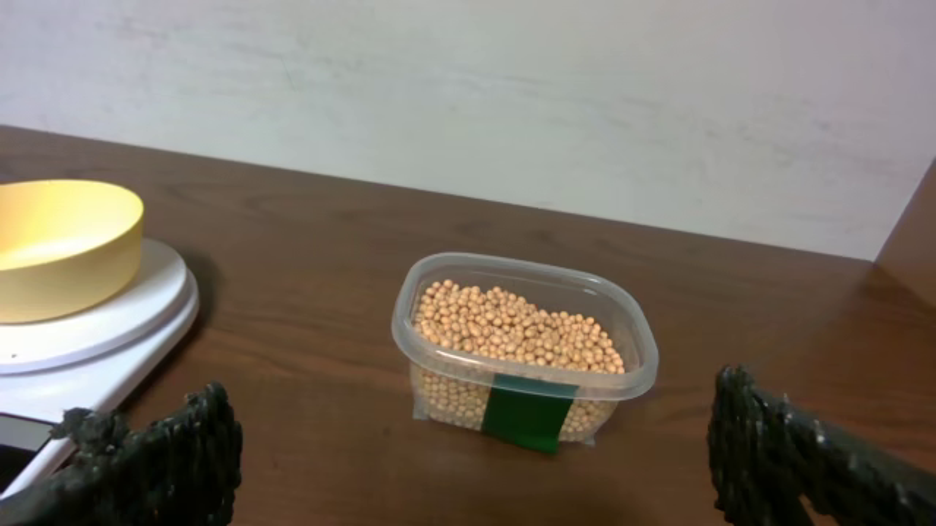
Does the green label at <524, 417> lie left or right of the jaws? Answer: right
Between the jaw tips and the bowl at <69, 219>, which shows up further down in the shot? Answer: the jaw tips
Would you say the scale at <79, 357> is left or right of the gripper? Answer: left
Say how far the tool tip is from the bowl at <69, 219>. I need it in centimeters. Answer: 37
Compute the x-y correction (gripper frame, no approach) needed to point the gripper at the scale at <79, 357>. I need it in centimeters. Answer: left 22, then down 9
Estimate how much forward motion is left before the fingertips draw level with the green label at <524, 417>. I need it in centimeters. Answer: 14
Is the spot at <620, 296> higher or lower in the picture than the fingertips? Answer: higher
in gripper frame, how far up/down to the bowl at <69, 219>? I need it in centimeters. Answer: down 4
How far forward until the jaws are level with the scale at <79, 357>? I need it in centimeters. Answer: 15
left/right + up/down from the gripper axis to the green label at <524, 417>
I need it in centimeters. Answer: right 3, then down 13
